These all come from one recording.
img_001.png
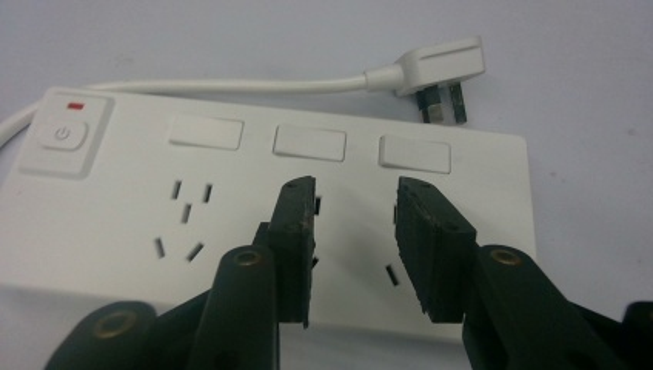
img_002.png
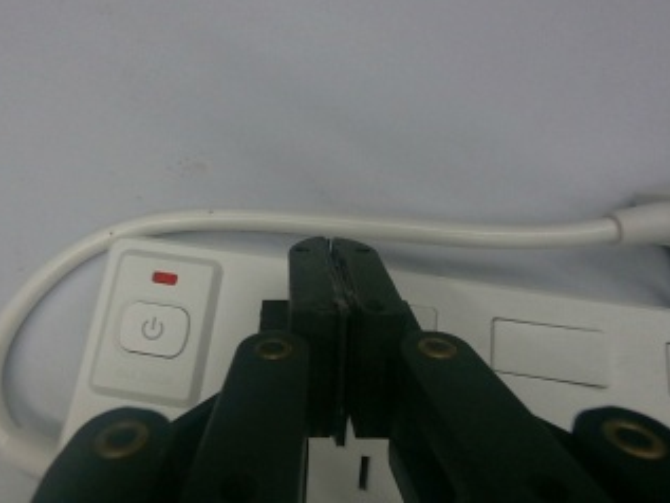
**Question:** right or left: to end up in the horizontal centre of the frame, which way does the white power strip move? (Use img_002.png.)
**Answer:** Left

